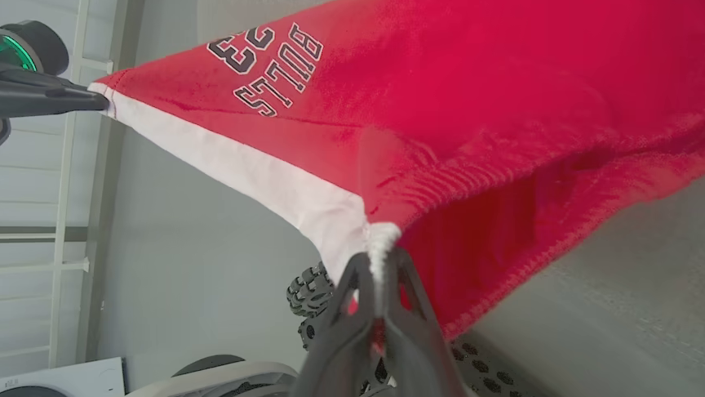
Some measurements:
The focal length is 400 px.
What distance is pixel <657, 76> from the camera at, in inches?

5.5 inches

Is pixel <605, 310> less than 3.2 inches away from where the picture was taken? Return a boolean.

false

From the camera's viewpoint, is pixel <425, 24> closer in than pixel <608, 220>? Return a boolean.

false

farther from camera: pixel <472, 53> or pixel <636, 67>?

pixel <472, 53>

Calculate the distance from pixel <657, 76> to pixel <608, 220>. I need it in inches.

2.5 inches

